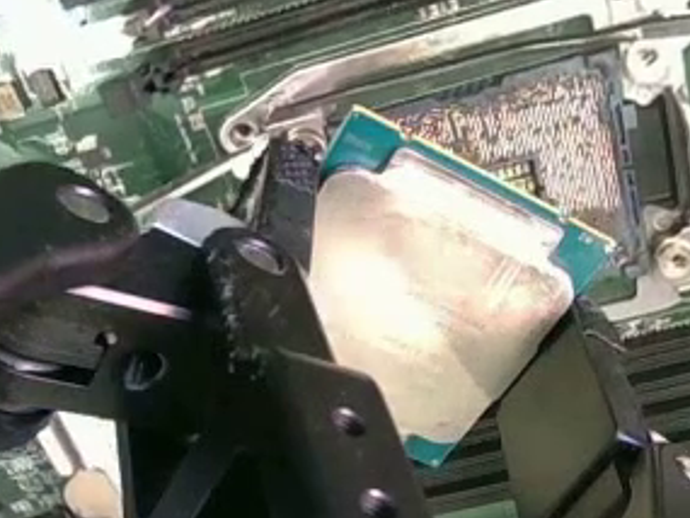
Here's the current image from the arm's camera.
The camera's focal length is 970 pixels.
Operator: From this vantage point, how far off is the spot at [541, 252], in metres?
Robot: 0.141
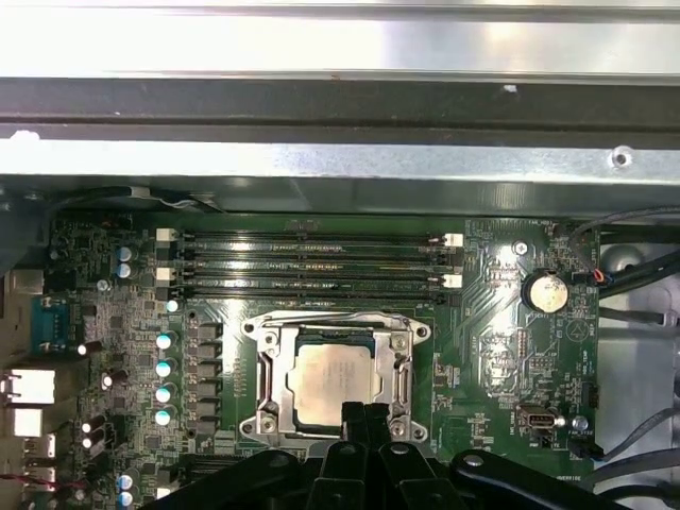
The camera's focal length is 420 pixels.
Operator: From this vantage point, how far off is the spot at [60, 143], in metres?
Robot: 0.082
